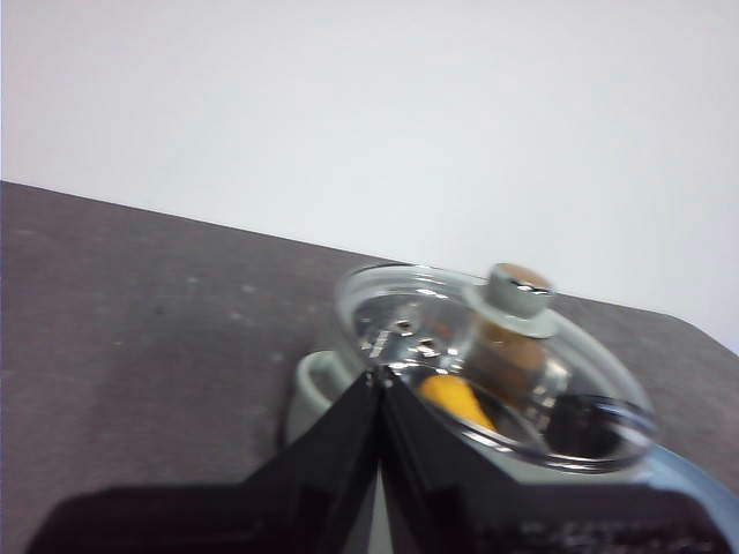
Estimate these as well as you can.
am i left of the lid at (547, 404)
yes

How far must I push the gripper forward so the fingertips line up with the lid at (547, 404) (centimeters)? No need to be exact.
Close to 27 cm.

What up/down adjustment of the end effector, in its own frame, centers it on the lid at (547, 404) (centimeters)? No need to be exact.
The gripper should go 19 cm down.

